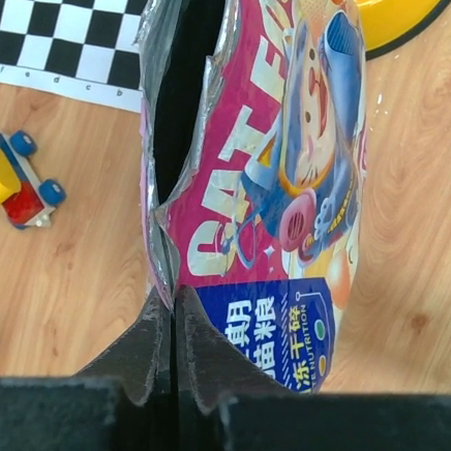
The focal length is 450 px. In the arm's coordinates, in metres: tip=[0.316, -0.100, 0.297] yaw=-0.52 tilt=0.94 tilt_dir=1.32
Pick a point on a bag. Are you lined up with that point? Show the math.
Bag: pixel (253, 55)
Spot straight below the gripper: (275, 261)
Offset right in the image ≈ 0.025 m (measured in the arm's xy plane; from this camera angle, the point appears left of the landing spot)
Offset up in the image ≈ 0.078 m
Image right, in the arm's axes = (cos(yaw), sin(yaw)) = (cos(-0.52), sin(-0.52)) = (0.868, -0.497)
Image up, in the arm's axes = (-sin(yaw), cos(yaw)) = (0.497, 0.868)
Move = offset right · image right + offset up · image up = 0.025 · (0.868, -0.497) + 0.078 · (0.497, 0.868) = (0.060, 0.055) m
New position = tip + move = (0.316, -0.100) + (0.060, 0.055) = (0.376, -0.045) m
Distance to move = √(0.060² + 0.055²) = 0.081 m
Lined up (within 0.02 m)? 0.081 ≥ 0.02, so no
